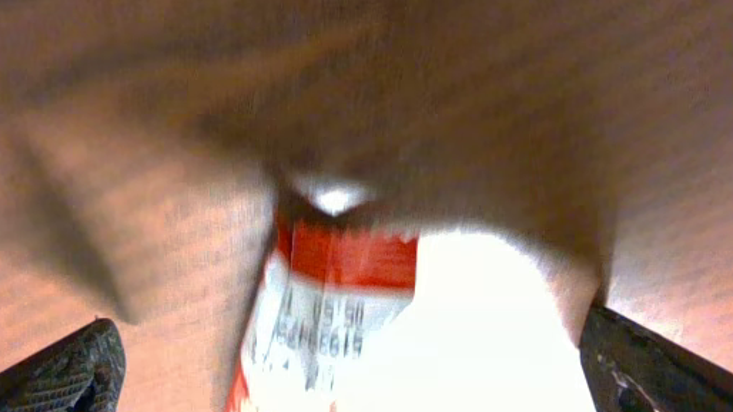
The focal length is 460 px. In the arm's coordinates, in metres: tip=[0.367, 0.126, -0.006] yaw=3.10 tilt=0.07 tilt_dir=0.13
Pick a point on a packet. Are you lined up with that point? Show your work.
Packet: pixel (338, 280)
Spot straight below the gripper: (341, 355)
Gap right in the image: about 0.000 m
Gap up in the image: about 0.020 m
Image right, in the arm's axes = (cos(yaw), sin(yaw)) = (cos(3.10), sin(3.10)) = (-0.999, 0.042)
Image up, in the arm's axes = (-sin(yaw), cos(yaw)) = (-0.042, -0.999)
Move = gap right * image right + gap up * image up = 0.000 * (-0.999, 0.042) + 0.020 * (-0.042, -0.999) = (-0.001, -0.020) m
Goal = tip + move = (0.367, 0.126) + (-0.001, -0.020) = (0.366, 0.106) m
Distance to move = sqrt((-0.001)^2 + (-0.020)^2) = 0.02002 m
Lined up (within 0.02 m)? 0.02002 >= 0.02, so no
